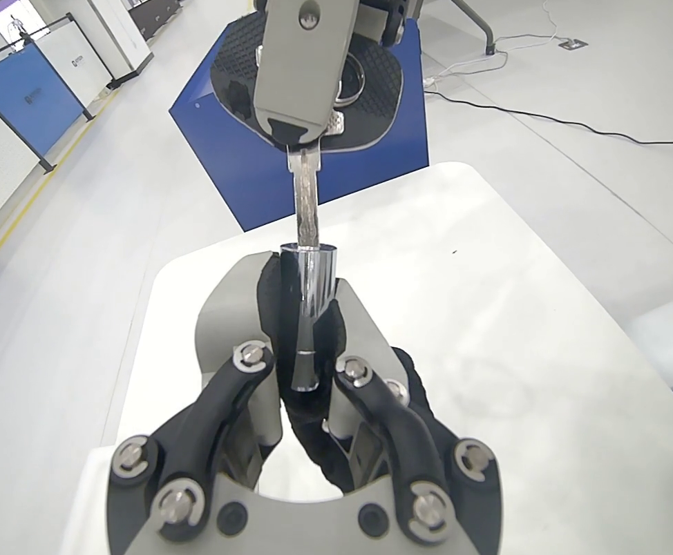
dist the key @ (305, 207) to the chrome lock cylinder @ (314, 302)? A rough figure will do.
31 mm
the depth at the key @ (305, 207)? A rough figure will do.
108 mm
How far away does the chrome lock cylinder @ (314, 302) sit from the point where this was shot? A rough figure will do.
108 mm
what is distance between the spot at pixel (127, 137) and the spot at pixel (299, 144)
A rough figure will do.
4018 mm
